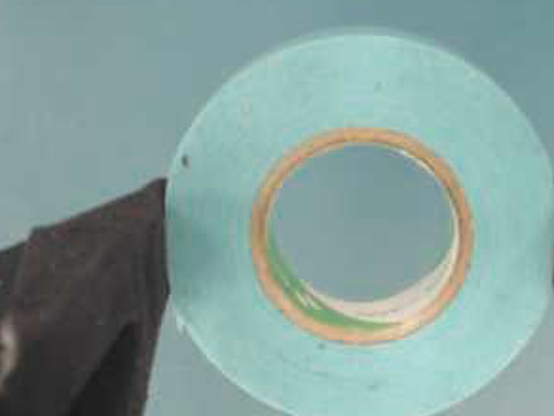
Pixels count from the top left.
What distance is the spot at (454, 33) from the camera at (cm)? 28.8 cm
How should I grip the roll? Hold it gently by its outer edges so that it isn't squashed.
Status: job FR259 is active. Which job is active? The active job is FR259.
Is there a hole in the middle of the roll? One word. Yes
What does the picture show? A roll of light teal tape with a brown cardboard core is seen against a blue-grey background, with a dark gripper finger at the left.
